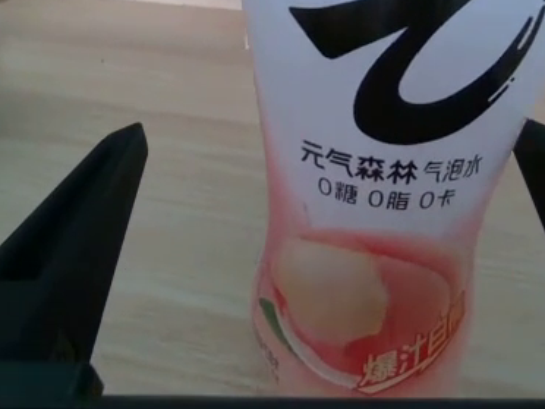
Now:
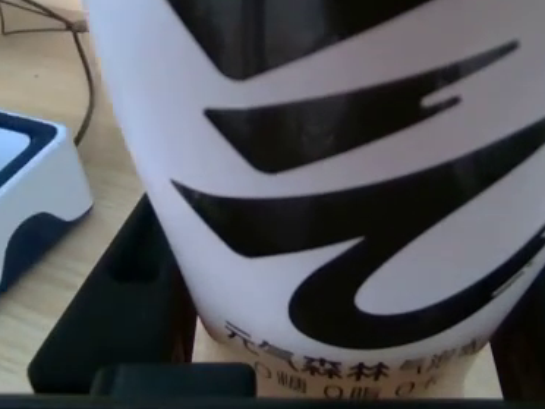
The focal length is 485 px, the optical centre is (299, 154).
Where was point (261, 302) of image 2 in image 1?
moved
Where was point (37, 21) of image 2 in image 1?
out of view
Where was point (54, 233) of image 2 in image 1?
out of view
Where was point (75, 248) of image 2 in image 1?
out of view
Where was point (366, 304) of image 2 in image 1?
moved
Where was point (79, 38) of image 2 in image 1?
out of view
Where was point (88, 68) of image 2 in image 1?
out of view
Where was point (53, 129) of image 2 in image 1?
out of view
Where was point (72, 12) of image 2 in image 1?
out of view
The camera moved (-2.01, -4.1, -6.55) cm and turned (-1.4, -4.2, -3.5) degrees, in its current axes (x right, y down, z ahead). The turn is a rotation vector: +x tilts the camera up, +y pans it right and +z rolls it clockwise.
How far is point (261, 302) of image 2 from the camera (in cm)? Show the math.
In image 1: it moved, so can't triangulate
Depth ≈ 7.0 cm
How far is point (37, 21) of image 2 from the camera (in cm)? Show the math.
In image 1: out of view, so can't triangulate
Depth ≈ 60.8 cm
